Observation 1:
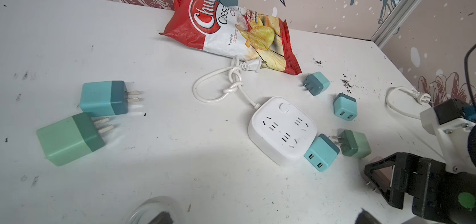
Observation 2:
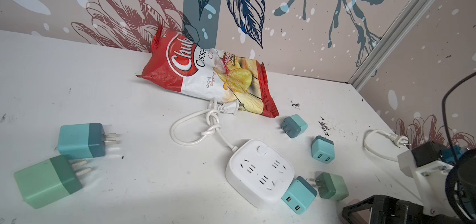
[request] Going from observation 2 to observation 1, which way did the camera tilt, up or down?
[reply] down
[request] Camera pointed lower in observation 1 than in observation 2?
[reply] yes
